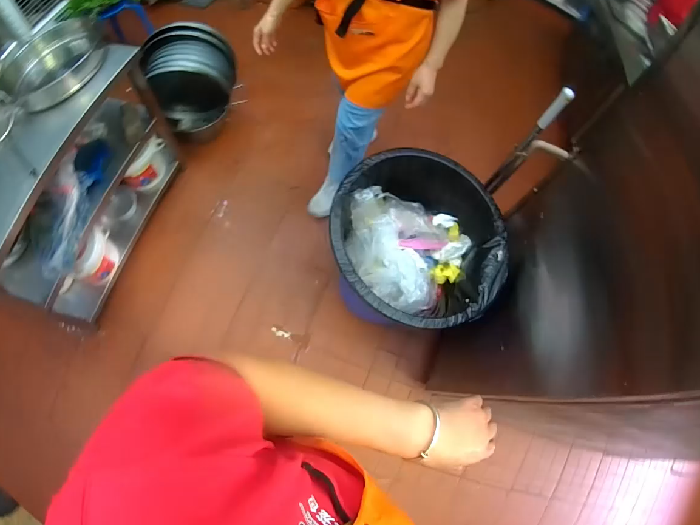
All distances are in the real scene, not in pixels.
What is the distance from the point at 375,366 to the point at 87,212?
1215mm

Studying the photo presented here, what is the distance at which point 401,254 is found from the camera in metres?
1.13

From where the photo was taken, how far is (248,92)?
1.69 metres

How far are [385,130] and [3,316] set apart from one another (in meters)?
2.02

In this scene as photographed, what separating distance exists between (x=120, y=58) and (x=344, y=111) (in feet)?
2.61

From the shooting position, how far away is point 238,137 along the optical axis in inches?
64.46

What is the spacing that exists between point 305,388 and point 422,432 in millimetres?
124

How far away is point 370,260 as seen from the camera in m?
1.13

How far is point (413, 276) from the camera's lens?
108.8 centimetres

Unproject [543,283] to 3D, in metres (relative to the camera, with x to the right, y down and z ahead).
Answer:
(0.591, 0.064, 1.018)

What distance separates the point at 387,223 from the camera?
1126mm

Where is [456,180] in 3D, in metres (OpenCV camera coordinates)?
(0.336, -0.248, 1.106)

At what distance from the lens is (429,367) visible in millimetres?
1393

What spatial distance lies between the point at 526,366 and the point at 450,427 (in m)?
0.87

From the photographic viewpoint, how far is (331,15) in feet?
2.94

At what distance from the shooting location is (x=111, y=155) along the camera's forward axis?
1.16 m

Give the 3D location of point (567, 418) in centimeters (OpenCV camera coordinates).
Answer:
(79.9, 54.3, 107.9)

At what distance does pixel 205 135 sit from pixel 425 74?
111.1 cm
